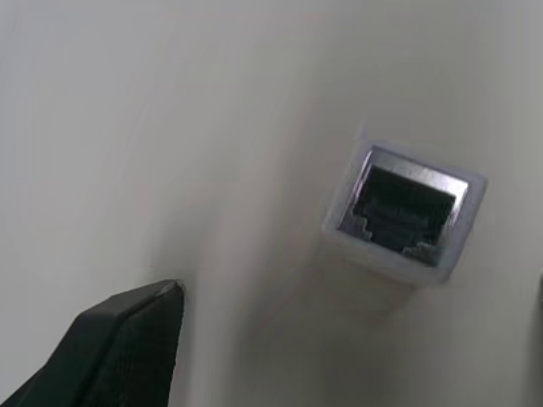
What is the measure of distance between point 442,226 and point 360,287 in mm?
21

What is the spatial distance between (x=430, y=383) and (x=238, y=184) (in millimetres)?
55

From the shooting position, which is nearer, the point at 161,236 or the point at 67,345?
the point at 67,345

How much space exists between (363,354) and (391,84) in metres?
0.06

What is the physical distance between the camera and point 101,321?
0.07 metres

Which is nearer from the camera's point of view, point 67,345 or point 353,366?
point 67,345

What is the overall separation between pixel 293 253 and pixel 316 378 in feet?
0.08

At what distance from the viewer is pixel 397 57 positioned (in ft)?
0.36

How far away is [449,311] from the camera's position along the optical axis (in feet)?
0.31

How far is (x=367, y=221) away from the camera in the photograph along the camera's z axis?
0.09 meters

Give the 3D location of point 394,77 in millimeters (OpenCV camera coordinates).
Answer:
(25, -26, 108)

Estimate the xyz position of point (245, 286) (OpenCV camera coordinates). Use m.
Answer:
(-0.005, 0.017, 0.106)

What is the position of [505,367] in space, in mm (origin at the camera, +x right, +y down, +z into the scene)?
(44, 31, 92)

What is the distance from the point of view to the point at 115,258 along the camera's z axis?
113mm

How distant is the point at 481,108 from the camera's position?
102 millimetres

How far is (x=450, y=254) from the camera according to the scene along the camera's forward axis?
3.45 inches

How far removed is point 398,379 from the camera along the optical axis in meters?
0.10

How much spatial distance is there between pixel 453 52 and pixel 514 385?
67 mm

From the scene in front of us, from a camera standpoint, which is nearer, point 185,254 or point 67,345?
point 67,345

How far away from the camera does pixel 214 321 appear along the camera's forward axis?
107 mm

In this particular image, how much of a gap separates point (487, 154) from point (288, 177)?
0.130 ft
